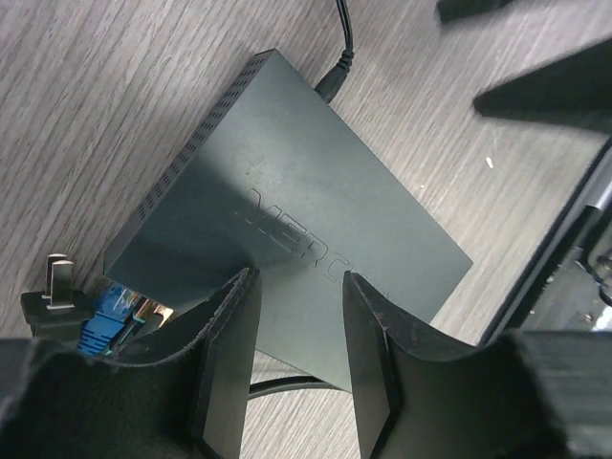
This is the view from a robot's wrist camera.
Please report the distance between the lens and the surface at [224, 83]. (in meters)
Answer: 0.149 m
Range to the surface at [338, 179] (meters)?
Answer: 0.157 m
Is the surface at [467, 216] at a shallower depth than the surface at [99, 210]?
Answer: No
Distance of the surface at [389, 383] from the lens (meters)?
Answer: 0.070 m
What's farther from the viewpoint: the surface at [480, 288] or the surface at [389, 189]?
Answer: The surface at [480, 288]
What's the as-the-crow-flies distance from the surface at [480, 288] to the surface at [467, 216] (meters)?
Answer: 0.062 m
